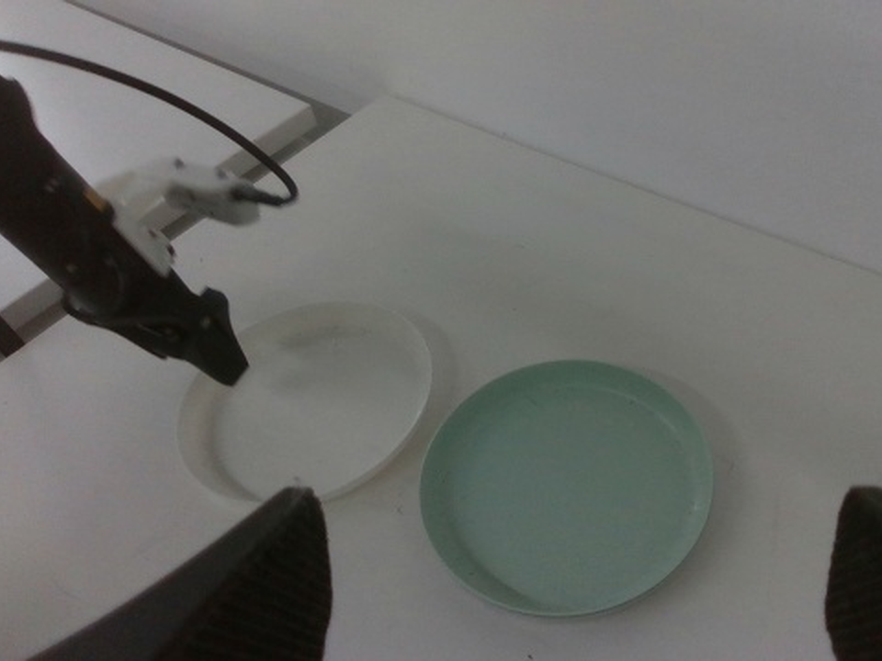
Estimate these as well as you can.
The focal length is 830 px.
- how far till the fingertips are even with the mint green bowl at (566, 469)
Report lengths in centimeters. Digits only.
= 38.4
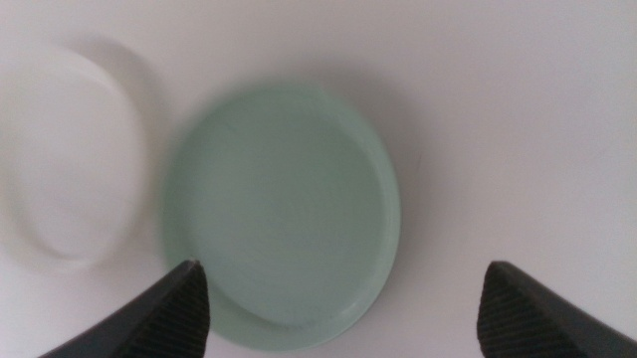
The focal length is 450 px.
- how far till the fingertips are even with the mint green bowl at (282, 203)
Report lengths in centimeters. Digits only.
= 19.8
